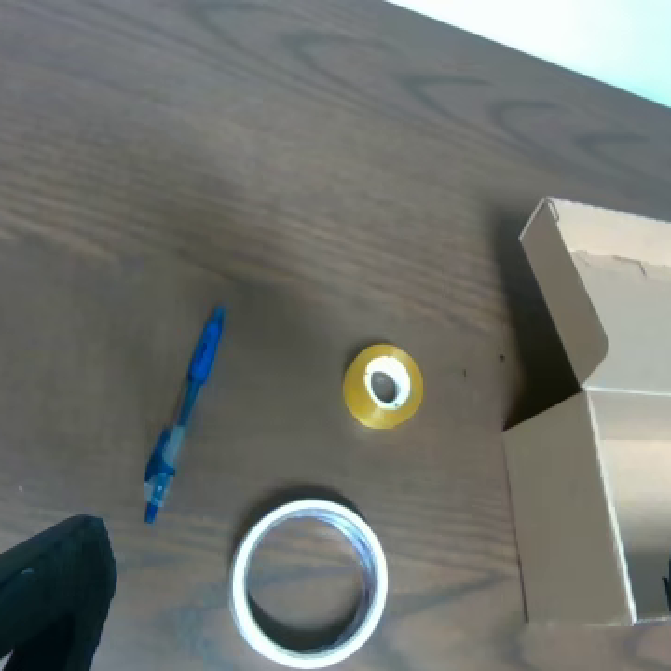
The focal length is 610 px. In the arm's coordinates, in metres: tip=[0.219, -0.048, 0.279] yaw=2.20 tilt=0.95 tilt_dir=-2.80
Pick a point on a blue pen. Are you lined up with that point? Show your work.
Blue pen: pixel (161, 466)
Going straight down, the gripper lands at: (191, 600)
Gap right in the image ≈ -0.028 m
Gap up in the image ≈ 0.071 m
Image right, in the arm's axes = (cos(yaw), sin(yaw)) = (cos(2.20), sin(2.20)) = (-0.589, 0.808)
Image up, in the arm's axes = (-sin(yaw), cos(yaw)) = (-0.808, -0.589)
Move = gap right × image right + gap up × image up = -0.028 × (-0.589, 0.808) + 0.071 × (-0.808, -0.589) = (-0.041, -0.064) m
Goal = tip + move = (0.219, -0.048) + (-0.041, -0.064) = (0.178, -0.112) m
Distance to move = √((-0.041)² + (-0.064)²) = 0.076 m
Lined up (within 0.02 m)? 0.076 ≥ 0.02, so no
